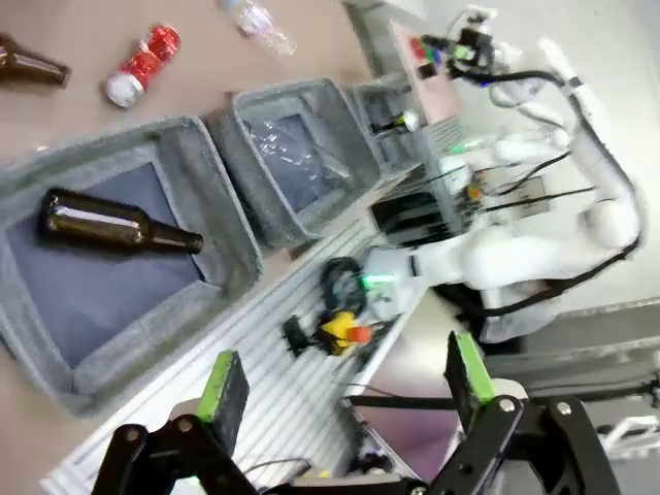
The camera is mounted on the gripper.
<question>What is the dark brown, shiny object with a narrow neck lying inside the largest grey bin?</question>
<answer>It is a glass bottle.</answer>
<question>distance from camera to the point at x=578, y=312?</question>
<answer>319.7 centimetres.</answer>
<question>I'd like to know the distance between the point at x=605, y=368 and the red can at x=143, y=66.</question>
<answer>372.4 centimetres.</answer>
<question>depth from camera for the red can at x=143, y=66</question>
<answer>38.2 centimetres.</answer>
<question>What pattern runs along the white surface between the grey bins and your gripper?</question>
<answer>Parallel lines or grooves</answer>
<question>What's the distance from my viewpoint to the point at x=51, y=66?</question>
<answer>28.4 centimetres.</answer>
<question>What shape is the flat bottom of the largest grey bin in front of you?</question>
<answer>Rectangular</answer>
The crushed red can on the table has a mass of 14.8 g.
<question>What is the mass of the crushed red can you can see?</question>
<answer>The crushed red can has a mass of 14.8 g.</answer>
